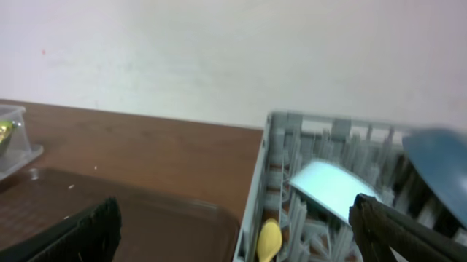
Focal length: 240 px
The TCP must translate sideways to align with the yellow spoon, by 4.8 cm right.
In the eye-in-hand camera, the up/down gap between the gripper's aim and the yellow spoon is 17.8 cm down.
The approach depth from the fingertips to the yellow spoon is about 14.1 cm.
